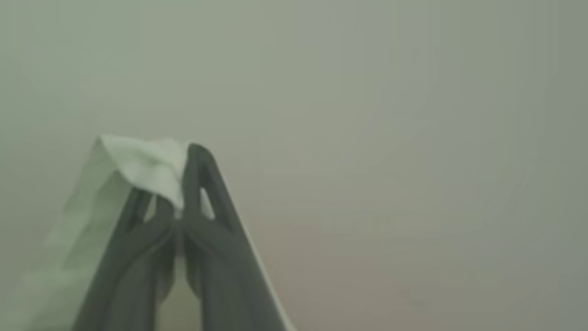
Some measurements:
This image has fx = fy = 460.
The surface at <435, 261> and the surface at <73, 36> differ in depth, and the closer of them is the surface at <73, 36>.
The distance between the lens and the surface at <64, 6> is 203 millimetres.
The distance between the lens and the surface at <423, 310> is 304 millimetres.
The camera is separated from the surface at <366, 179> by 263 millimetres.
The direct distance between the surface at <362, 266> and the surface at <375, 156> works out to 70 millimetres.
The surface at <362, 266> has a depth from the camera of 286 millimetres.
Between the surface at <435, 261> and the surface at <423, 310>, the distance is 35 millimetres.
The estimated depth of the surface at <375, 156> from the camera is 258 millimetres.
